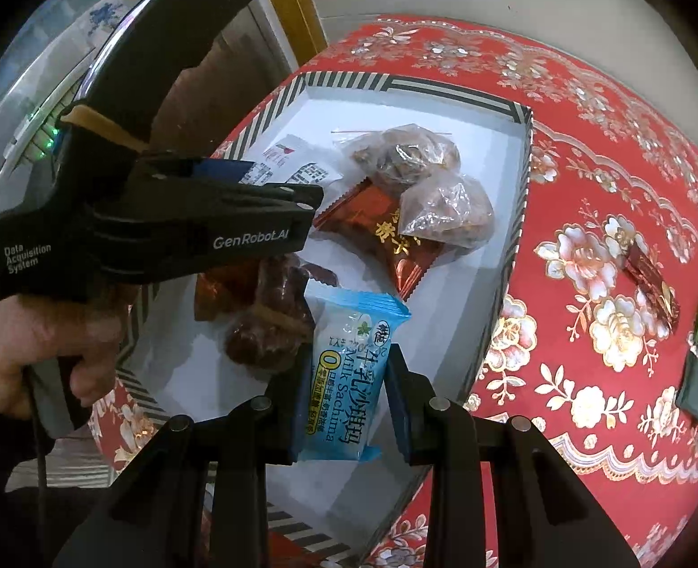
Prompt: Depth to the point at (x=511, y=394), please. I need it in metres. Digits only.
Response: 0.131

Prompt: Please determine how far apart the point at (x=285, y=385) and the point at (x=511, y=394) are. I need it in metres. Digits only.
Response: 0.128

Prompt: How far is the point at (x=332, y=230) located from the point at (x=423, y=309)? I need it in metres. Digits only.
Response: 0.074

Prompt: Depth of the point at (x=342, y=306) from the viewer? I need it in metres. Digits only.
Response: 0.113

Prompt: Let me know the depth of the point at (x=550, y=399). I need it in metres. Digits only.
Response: 0.123

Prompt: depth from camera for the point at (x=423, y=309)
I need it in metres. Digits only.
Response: 0.157

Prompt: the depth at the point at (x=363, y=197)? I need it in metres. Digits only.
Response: 0.163

